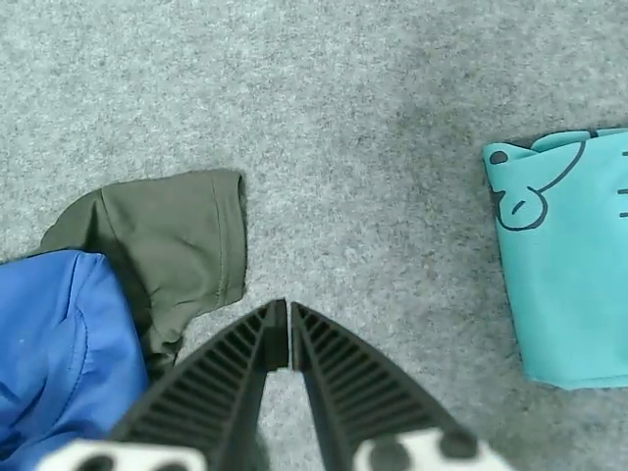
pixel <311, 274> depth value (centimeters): 27.8
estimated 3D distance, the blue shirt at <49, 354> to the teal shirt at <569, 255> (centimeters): 30.4
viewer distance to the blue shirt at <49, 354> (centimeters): 26.2
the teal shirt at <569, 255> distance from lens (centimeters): 25.3
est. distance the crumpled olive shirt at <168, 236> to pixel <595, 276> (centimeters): 25.2
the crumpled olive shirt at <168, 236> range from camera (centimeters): 28.1
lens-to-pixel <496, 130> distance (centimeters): 26.6
